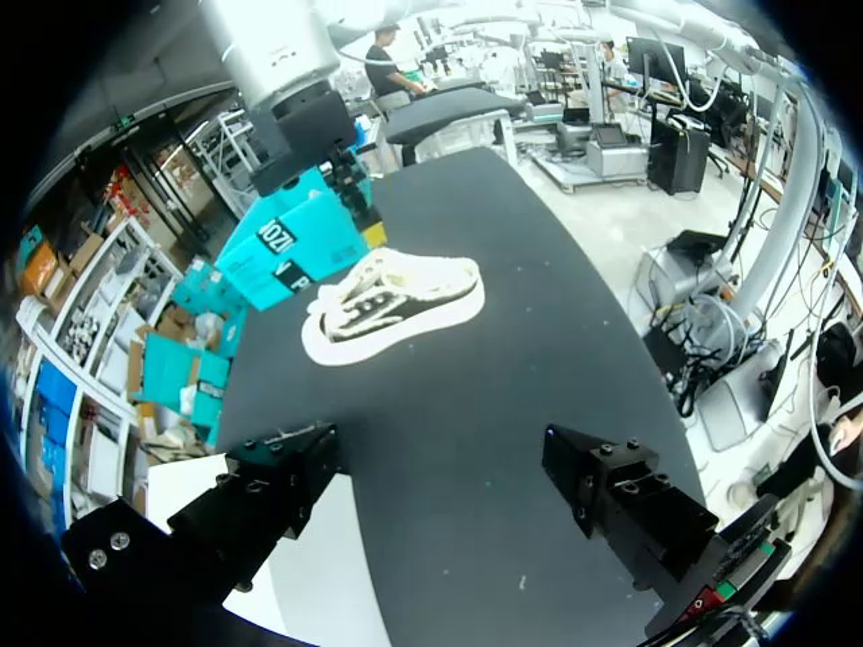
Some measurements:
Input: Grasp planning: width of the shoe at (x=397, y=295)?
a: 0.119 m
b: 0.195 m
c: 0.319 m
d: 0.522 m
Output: a
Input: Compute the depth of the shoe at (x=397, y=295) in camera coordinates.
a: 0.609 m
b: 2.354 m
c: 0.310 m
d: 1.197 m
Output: c
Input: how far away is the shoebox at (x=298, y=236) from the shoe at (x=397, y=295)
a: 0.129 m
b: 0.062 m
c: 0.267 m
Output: c
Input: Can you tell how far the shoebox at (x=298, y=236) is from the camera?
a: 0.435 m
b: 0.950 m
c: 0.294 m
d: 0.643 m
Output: a
